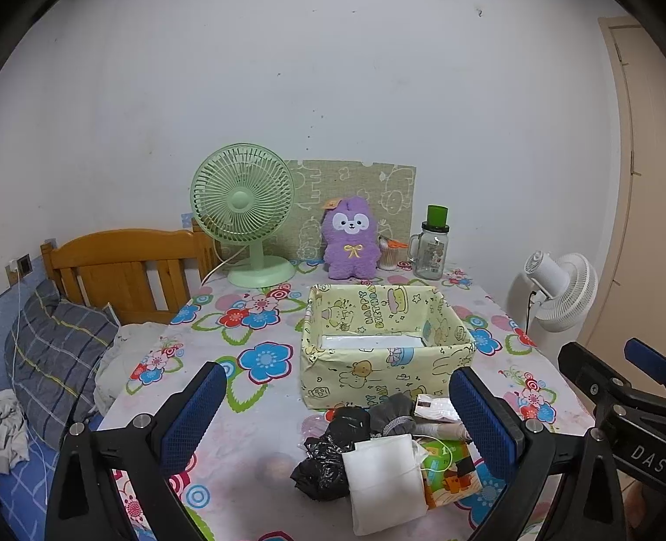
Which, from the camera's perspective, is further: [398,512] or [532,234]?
[532,234]

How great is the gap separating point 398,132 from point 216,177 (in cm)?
48.7

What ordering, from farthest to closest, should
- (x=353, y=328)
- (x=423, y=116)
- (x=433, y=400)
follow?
(x=423, y=116)
(x=353, y=328)
(x=433, y=400)

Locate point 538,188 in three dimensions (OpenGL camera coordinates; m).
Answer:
(0.714, 0.303, -0.708)

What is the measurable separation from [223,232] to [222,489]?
46.5 cm

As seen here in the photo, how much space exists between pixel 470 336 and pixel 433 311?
0.107 metres

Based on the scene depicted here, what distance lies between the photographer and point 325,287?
39.2 centimetres

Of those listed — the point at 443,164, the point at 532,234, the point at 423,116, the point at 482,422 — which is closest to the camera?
the point at 482,422

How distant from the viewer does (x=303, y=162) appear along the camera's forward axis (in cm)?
68.2

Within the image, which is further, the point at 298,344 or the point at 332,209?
the point at 332,209

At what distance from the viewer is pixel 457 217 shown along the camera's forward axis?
2.455 feet

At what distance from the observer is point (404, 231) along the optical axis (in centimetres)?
76.5

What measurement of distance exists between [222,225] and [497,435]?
1.787 ft

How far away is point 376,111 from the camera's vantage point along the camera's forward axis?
0.633 m

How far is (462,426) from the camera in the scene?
19.8 cm

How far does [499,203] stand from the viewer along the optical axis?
73.2cm

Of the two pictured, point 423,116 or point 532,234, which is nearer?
point 423,116

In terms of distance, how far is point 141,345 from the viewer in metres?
0.496

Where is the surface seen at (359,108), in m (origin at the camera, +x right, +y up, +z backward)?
(0.068, 0.438, -0.628)

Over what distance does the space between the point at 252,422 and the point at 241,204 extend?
384mm

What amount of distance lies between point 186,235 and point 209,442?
24.38 inches

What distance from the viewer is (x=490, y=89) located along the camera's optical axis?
59.0 cm

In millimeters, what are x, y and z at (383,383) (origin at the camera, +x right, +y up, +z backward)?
(55, -122, -271)
